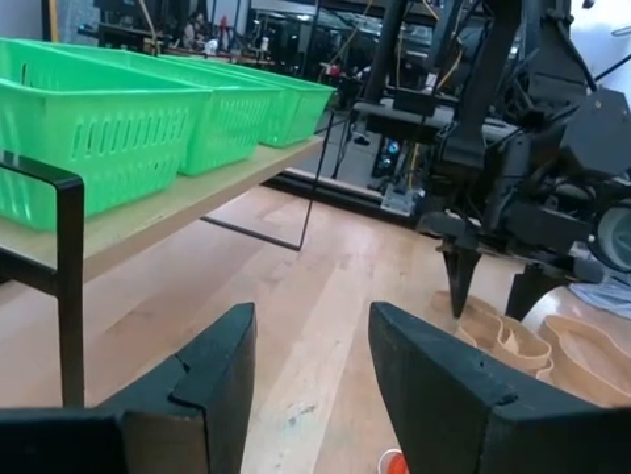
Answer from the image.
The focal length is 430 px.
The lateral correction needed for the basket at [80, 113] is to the left.
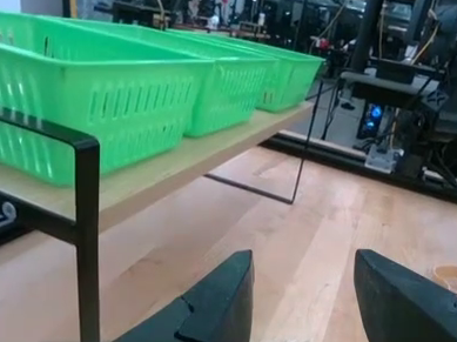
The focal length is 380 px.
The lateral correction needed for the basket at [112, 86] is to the left.
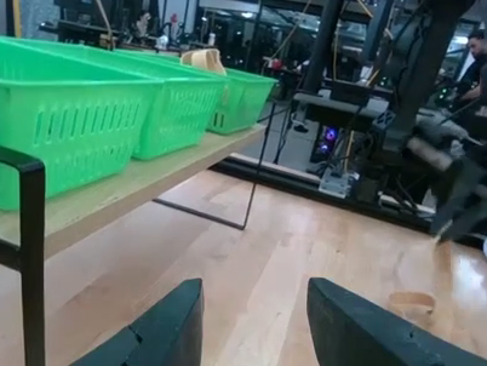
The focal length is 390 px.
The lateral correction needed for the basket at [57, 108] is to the left.
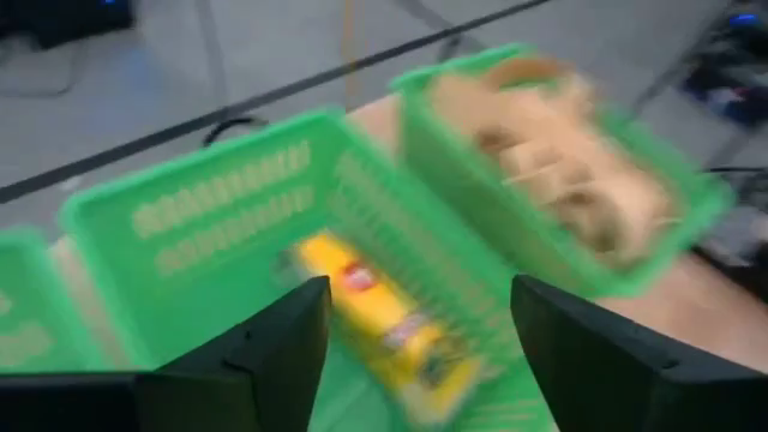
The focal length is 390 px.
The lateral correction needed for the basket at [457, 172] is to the right.
